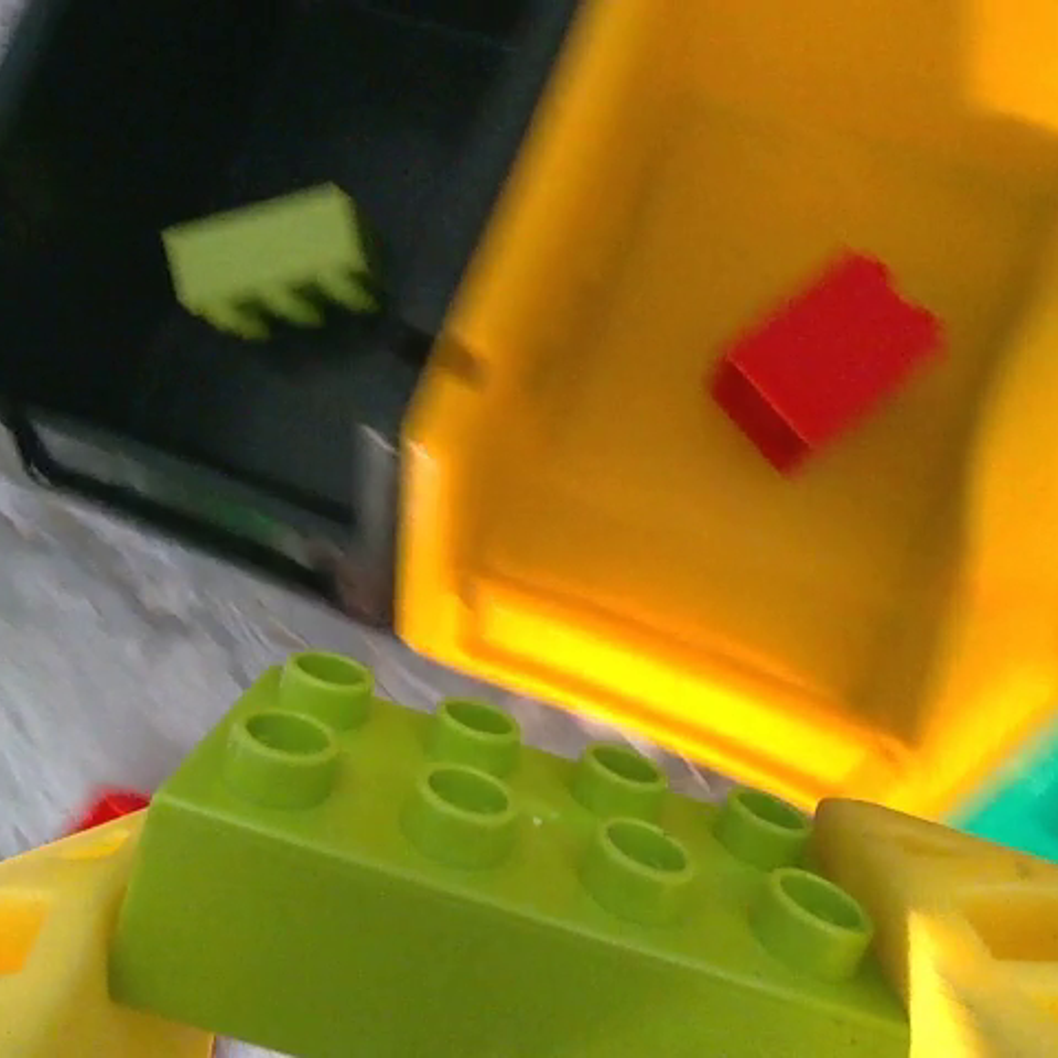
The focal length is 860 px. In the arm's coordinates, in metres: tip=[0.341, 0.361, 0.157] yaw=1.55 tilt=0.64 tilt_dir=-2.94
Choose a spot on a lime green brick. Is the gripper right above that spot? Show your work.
Lime green brick: at (373, 876)
Where the gripper would land: (510, 855)
Error right in the image ≈ -0.004 m
Error up in the image ≈ 0.005 m (measured parallel to the ground, though from here the point appears below the landing spot)
Image right, in the arm's axes = (cos(yaw), sin(yaw)) = (cos(1.55), sin(1.55)) = (0.021, 1.000)
Image up, in the arm's axes = (-sin(yaw), cos(yaw)) = (-1.000, 0.021)
Move = error right × image right + error up × image up = -0.004 × (0.021, 1.000) + 0.005 × (-1.000, 0.021) = (-0.005, -0.004) m
New position = tip + move = (0.341, 0.361) + (-0.005, -0.004) = (0.336, 0.357) m
Distance to move = √((-0.005)² + (-0.004)²) = 0.006 m
Lined up (within 0.02 m)? 0.006 < 0.02, so yes
